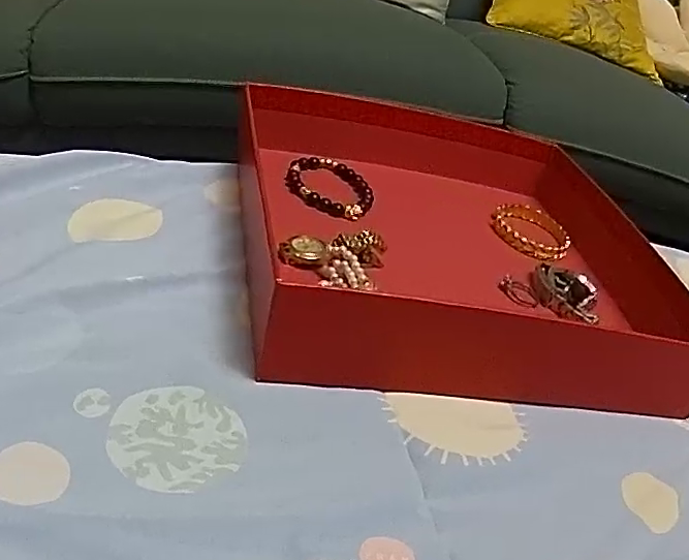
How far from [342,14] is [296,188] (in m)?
0.706

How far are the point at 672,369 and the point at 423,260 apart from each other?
5.92 inches

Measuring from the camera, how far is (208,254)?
319 mm

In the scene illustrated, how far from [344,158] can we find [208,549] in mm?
326

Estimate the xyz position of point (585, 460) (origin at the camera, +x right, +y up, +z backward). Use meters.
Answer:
(0.109, -0.074, -0.264)

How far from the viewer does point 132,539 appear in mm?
181

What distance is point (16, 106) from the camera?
2.649 ft

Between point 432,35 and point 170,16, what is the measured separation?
0.420 m

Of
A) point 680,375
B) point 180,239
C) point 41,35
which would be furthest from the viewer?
point 41,35

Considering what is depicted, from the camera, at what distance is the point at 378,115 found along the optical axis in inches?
17.44

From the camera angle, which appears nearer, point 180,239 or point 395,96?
point 180,239

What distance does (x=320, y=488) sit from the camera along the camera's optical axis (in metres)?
0.216

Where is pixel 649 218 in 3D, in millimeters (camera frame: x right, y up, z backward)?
(585, 149, -1143)

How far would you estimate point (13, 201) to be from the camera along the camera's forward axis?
32.8cm

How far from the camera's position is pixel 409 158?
46.5 centimetres

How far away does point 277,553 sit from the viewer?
19.0cm

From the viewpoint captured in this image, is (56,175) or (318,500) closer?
(318,500)

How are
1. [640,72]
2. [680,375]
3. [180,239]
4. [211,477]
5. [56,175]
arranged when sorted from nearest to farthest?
[211,477], [680,375], [180,239], [56,175], [640,72]

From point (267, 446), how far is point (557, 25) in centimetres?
130.3

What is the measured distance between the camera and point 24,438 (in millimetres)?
201

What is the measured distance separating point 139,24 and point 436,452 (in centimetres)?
79.6

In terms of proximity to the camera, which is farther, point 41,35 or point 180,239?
point 41,35

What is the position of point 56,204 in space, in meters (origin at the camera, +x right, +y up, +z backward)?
(-0.157, 0.049, -0.334)
